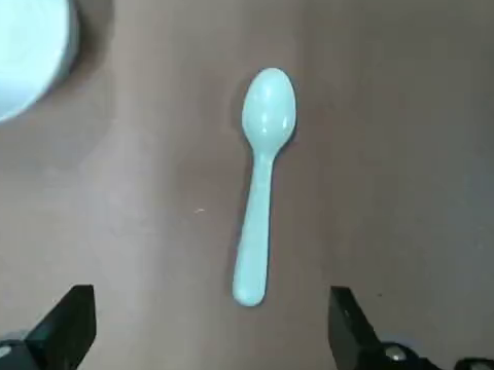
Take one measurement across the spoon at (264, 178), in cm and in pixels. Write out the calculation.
True size ≈ 16.4 cm
Opposite edges: (258, 303), (271, 68)
Size in the image = sqrt((271 - 258)^2 + (303 - 68)^2) = 235 px
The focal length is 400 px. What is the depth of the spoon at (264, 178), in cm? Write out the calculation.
Depth = focal length * true size / size in the image = 400 * 16.4 / 235 = 27.9 cm
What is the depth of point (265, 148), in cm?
26.9
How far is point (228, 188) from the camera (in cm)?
27.9
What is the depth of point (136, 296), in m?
0.29
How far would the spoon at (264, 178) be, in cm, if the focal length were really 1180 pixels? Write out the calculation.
Depth = focal length * true size / size in the image = 1180 * 16.4 / 235 = 82.3 cm
